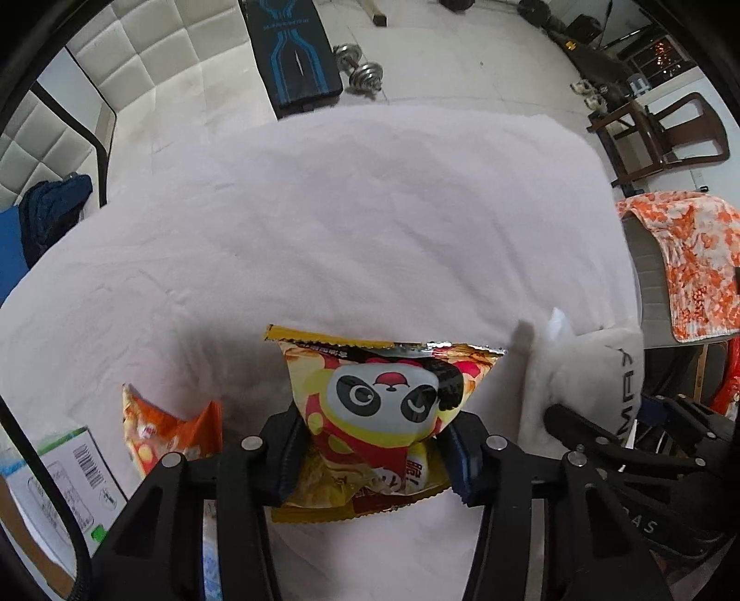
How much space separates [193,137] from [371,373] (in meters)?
0.595

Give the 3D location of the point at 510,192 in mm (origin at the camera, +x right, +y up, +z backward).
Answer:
(94, 81, -162)

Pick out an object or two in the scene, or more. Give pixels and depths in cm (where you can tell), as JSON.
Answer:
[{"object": "bench", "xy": [292, 51]}, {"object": "yellow panda snack bag", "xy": [384, 407], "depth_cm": 7.5}, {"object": "orange snack bag", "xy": [171, 430], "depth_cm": 11.5}, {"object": "white-covered table", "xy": [324, 222], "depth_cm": 14.4}, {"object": "orange patterned cloth", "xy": [685, 264]}, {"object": "printed cardboard box", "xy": [60, 481]}]

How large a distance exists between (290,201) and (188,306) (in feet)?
0.267

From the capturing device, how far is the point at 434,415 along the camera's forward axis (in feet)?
0.252

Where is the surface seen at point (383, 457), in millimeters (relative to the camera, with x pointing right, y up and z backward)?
(3, -40, -70)

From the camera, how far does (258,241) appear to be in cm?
13.9

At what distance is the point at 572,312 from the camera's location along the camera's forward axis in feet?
0.571

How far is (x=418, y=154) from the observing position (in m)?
0.151

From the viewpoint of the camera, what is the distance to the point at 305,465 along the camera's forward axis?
0.263ft

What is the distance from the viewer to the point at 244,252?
0.453 feet

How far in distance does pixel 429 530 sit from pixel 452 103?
1284mm

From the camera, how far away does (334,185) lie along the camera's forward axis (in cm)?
14.4

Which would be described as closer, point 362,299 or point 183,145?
point 362,299

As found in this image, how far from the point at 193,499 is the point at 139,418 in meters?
0.091

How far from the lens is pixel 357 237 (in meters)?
0.148

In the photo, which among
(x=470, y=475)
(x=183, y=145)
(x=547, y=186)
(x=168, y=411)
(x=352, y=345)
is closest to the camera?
(x=470, y=475)

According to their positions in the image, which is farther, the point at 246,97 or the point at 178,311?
the point at 246,97
